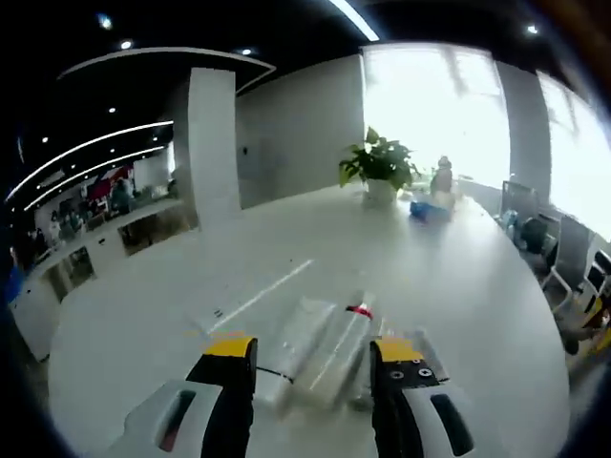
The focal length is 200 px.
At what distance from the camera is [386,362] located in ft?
0.252

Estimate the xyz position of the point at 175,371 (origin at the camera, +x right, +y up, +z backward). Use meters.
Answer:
(-0.182, -0.160, -0.179)

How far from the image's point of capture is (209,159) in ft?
6.788

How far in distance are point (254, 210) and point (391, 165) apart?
2.219 ft

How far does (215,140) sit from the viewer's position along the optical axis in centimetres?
203.9

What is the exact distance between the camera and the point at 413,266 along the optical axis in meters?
0.396

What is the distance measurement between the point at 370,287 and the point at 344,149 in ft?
7.323

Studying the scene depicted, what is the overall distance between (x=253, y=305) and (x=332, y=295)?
0.132 meters

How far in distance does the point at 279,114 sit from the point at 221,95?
88.4cm

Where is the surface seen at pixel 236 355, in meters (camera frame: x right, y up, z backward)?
(-0.038, -0.051, -0.082)

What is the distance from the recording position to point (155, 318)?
0.265 meters

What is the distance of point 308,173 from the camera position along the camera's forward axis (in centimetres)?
253.6

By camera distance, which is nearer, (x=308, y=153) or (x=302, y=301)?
(x=302, y=301)

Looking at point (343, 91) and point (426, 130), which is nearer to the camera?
point (426, 130)

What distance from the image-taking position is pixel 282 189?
284.4cm

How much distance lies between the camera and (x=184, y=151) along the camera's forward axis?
187.0 cm

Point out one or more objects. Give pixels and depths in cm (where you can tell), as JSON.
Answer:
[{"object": "window", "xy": [449, 114]}, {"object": "tabletop", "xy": [458, 277], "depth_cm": 34.1}, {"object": "bottles", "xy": [320, 348]}]

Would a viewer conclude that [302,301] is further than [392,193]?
No
